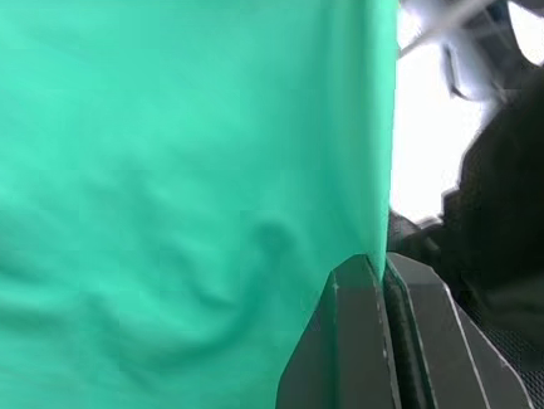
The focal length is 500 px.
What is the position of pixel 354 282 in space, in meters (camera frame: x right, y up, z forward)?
(0.013, -0.012, 0.078)

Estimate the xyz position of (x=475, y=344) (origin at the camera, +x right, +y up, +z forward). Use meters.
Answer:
(0.028, -0.019, 0.066)

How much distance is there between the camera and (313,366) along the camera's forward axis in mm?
67

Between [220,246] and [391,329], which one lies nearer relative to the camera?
[391,329]

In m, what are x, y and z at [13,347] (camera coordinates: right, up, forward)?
(-0.061, -0.034, 0.120)

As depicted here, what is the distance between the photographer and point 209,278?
125 mm

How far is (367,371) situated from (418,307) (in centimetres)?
1.4

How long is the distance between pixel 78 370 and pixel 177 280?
3.1 centimetres

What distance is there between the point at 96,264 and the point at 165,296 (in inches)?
0.73

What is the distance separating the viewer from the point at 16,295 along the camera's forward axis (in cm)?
12.2

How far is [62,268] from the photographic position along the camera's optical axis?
12.5 centimetres

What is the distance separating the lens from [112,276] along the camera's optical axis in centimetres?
12.5

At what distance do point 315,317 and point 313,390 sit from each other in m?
0.01

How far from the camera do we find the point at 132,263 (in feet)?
0.41

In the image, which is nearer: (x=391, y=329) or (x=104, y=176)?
(x=391, y=329)

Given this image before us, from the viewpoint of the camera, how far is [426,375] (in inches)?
2.40

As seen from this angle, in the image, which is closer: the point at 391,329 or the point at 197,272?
the point at 391,329

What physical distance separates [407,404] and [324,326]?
0.055 feet

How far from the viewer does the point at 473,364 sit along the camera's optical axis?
0.06 m

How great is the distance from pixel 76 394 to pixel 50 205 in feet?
0.15

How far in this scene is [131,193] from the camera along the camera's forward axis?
131 millimetres
